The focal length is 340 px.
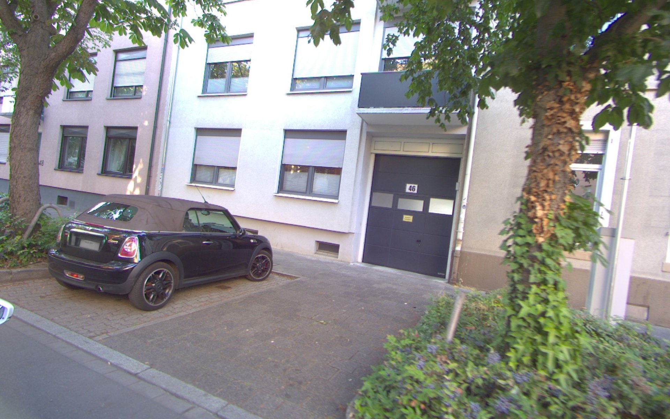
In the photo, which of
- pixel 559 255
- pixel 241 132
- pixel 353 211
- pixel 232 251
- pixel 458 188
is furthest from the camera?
pixel 241 132

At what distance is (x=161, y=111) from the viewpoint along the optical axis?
12.7 meters

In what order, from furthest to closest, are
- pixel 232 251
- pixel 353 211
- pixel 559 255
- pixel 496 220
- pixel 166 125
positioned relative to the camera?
pixel 166 125
pixel 353 211
pixel 496 220
pixel 232 251
pixel 559 255

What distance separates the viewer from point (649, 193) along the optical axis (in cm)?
678

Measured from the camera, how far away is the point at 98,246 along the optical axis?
13.9 feet

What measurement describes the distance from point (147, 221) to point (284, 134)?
652 cm

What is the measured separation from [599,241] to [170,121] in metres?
13.2

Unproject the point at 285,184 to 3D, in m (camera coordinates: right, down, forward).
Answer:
(-1.56, -1.02, 10.53)

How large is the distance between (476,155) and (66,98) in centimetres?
1762

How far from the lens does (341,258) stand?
9582 mm

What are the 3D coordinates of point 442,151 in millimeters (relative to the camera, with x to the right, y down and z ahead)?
(2759, -1692, 8977)

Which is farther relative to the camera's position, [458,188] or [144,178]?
[144,178]

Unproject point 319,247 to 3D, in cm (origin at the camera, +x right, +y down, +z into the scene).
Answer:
(-49, 81, 1003)

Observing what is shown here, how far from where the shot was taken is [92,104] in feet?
47.5

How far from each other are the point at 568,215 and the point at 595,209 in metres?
0.21

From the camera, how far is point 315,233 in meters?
9.97

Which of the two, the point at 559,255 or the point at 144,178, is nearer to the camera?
the point at 559,255

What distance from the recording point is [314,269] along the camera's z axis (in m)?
8.28

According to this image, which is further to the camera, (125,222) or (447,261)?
(447,261)

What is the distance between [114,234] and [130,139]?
11342 millimetres

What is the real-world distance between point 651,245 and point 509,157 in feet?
10.1

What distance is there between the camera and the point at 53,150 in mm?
15555

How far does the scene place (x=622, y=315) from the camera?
477 cm
